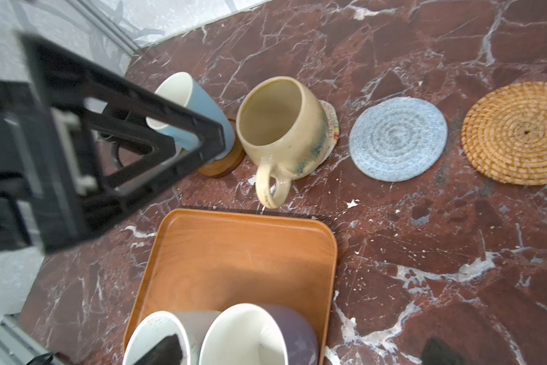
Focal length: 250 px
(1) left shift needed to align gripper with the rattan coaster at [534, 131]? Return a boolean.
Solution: false
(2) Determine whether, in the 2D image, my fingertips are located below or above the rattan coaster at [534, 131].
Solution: In the 2D image, the fingertips are below the rattan coaster at [534, 131].
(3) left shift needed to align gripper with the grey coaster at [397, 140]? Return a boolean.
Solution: false
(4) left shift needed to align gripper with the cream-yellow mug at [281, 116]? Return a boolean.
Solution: true
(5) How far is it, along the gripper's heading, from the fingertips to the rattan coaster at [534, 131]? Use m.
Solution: Looking down the gripper's axis, the fingertips are behind the rattan coaster at [534, 131] by 0.18 m.
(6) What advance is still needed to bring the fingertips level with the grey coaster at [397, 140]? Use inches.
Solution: Along the gripper's pointing direction, the grey coaster at [397, 140] lies ahead of the fingertips by 9 in.
